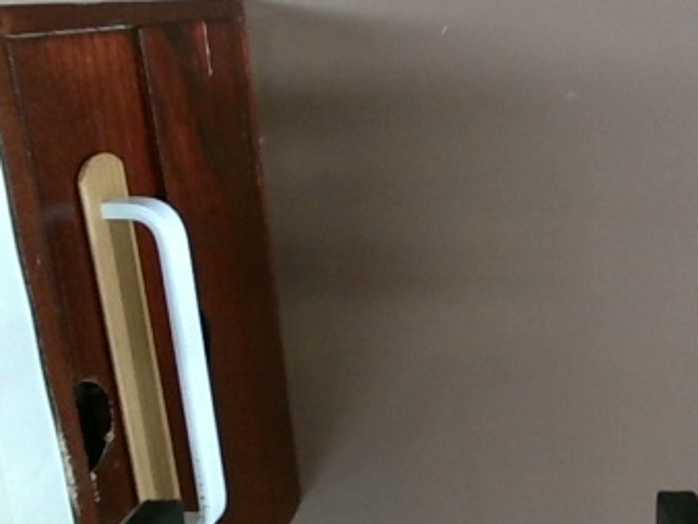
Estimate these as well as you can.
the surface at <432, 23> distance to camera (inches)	17.8
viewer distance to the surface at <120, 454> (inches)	15.3
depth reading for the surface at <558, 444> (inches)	20.4
